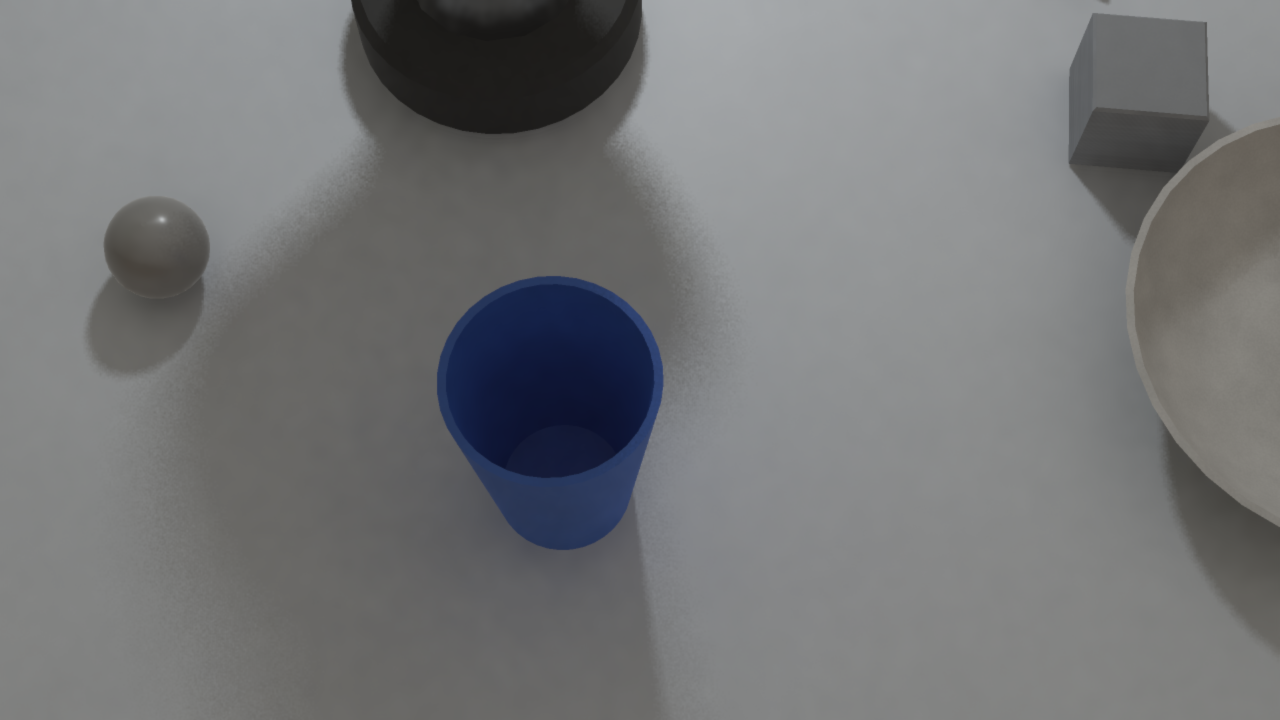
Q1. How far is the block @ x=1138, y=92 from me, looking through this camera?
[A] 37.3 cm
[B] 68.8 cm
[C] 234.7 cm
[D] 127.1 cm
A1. [B]

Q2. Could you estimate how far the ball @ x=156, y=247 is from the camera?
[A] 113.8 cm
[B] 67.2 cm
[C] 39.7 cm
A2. [B]

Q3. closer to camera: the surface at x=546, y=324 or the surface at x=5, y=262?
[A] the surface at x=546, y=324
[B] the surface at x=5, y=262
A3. [A]

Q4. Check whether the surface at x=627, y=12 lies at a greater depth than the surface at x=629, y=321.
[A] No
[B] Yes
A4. [B]

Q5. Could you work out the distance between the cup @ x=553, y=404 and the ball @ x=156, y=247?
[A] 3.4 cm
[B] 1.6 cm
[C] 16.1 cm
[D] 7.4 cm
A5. [C]

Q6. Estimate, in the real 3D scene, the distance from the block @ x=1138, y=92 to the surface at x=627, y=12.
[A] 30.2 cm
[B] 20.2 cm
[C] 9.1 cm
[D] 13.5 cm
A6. [B]

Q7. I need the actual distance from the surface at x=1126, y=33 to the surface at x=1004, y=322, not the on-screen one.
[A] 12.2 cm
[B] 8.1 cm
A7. [A]

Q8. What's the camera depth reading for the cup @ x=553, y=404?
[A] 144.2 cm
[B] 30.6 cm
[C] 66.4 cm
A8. [C]

